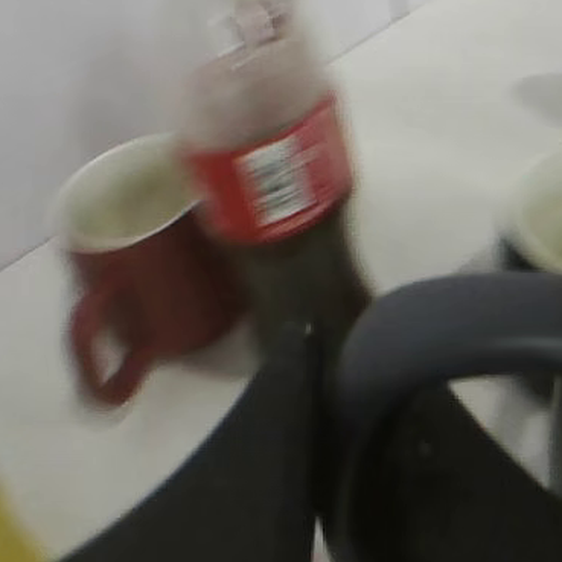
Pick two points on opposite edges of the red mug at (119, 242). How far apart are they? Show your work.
True size ≈ 10.5 cm
Endpoints: (86, 165), (170, 356)
Size in pixels = √((170 - 86)² + (356 - 165)²) = 209 px
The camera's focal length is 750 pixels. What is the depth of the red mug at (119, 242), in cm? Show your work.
Depth = focal length × true size / size in pixels = 750 × 10.5 / 209 = 37.7 cm
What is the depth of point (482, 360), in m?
0.080
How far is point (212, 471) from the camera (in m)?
0.076
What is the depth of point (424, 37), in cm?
55.9
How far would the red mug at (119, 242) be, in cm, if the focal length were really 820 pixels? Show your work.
Depth = focal length × true size / size in pixels = 820 × 10.5 / 209 = 41.2 cm
